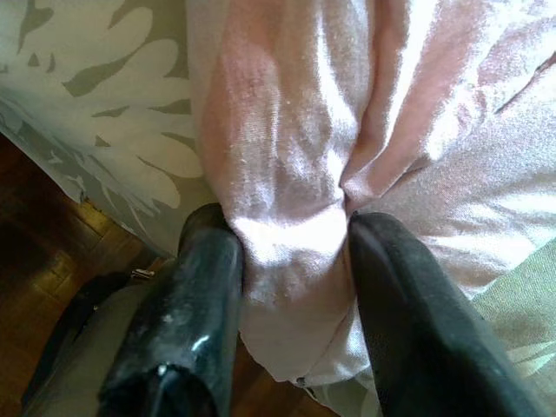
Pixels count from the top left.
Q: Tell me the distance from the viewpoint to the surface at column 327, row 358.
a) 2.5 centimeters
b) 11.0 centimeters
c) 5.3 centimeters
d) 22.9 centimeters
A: b) 11.0 centimeters
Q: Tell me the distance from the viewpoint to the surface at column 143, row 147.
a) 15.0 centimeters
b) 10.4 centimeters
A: b) 10.4 centimeters
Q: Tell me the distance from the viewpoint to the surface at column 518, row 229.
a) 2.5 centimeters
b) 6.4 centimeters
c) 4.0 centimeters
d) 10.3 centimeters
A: d) 10.3 centimeters
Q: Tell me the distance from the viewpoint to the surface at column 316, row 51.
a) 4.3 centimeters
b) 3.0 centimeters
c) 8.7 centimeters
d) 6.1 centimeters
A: d) 6.1 centimeters
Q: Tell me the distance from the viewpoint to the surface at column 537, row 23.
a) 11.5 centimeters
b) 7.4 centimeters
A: b) 7.4 centimeters
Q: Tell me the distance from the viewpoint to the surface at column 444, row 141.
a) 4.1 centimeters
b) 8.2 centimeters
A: b) 8.2 centimeters
